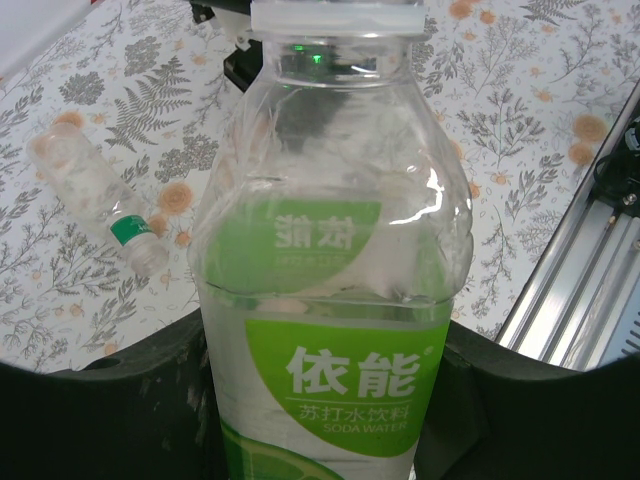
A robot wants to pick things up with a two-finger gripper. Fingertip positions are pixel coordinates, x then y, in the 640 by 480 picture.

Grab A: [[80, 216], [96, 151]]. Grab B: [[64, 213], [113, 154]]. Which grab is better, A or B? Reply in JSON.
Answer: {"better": "B", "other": "too_narrow"}

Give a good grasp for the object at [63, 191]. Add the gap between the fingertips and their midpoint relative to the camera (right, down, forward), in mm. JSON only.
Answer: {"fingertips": [[62, 214], [125, 167]], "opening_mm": 88, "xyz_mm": [-258, -59, 452]}

